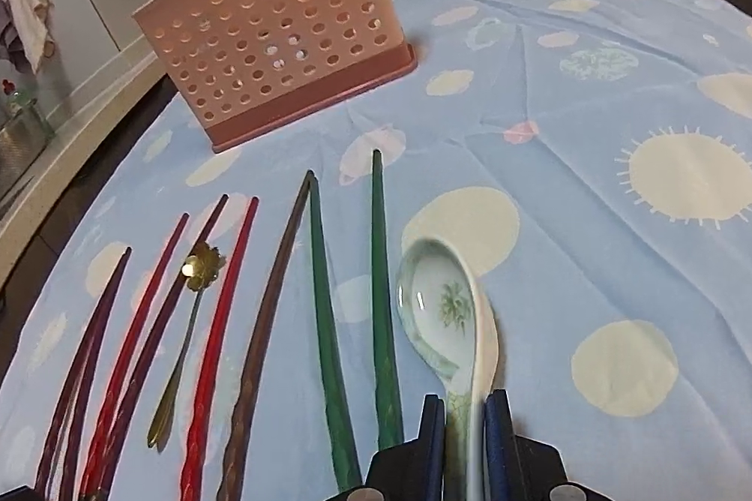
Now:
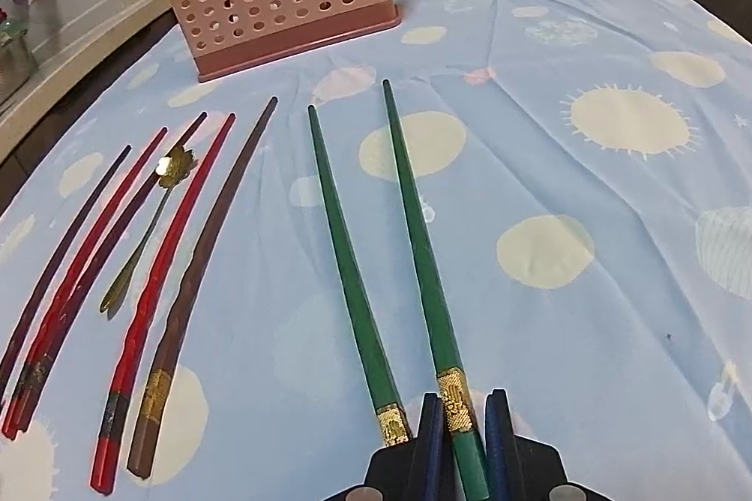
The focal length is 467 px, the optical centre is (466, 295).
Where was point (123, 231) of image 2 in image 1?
[158, 344]
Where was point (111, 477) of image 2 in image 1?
out of view
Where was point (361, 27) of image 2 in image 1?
[377, 76]
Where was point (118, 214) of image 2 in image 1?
[151, 322]
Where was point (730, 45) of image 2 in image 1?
out of view
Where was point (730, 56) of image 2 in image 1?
out of view
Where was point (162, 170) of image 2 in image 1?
[189, 270]
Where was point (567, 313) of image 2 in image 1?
[655, 445]
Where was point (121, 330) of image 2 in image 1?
[174, 469]
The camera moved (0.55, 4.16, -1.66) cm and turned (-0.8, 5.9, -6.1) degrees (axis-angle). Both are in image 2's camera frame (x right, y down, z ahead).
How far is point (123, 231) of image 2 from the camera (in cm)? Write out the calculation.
Same point in image 1: (158, 344)
Lens distortion: too large to triangulate
Estimated depth ~ 20.9 cm
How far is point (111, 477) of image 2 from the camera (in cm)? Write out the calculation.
Same point in image 1: out of view, so can't triangulate
Estimated depth ~ 12.1 cm
